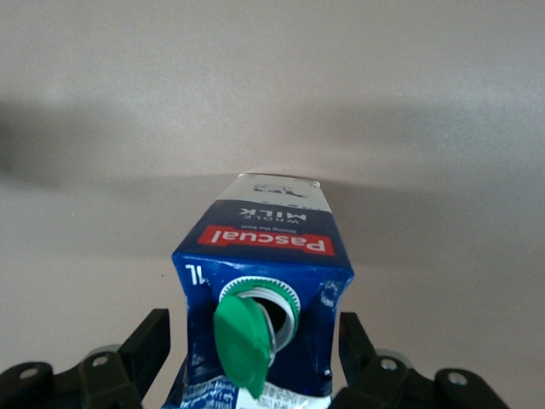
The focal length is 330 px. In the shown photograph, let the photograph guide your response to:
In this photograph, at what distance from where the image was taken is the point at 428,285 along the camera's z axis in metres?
0.33

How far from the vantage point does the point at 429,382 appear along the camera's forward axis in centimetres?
10.7

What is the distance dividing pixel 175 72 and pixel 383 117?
7.26 inches

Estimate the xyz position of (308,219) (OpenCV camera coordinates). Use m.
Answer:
(0.018, 0.006, 0.180)

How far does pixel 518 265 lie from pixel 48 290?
48.1 centimetres

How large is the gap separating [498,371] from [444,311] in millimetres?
98

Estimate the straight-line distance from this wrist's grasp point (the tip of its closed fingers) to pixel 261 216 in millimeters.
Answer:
59

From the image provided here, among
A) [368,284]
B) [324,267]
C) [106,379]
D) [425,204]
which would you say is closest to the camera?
[106,379]

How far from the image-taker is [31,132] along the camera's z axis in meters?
0.30

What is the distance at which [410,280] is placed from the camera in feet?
1.07

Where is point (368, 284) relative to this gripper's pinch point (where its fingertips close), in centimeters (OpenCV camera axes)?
(10.4, 1.4, 16.6)

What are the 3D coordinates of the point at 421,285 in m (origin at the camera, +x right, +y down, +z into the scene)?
(0.146, 0.077, 0.329)

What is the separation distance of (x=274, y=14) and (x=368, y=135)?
128 millimetres

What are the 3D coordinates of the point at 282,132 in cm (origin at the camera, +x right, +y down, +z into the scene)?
(0.6, -6.7, 29.4)

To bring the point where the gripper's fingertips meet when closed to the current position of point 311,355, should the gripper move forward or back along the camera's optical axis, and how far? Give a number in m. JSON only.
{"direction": "back", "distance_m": 0.036}

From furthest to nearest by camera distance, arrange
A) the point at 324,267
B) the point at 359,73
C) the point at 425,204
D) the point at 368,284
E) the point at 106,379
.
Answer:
1. the point at 368,284
2. the point at 425,204
3. the point at 359,73
4. the point at 324,267
5. the point at 106,379

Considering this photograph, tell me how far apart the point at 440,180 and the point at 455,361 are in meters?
0.20

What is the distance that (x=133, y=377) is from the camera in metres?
0.12

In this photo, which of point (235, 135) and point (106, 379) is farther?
point (235, 135)

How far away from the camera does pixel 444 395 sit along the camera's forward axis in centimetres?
9.6

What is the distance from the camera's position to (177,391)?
132 mm

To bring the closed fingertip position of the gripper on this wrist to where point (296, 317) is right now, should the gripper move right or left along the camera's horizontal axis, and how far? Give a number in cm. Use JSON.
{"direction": "right", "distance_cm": 1.9}

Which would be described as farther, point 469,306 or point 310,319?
point 469,306

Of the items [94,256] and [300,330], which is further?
[94,256]

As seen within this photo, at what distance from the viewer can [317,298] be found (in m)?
0.13

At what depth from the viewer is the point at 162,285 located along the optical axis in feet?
1.12

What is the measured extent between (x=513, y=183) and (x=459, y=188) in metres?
0.05
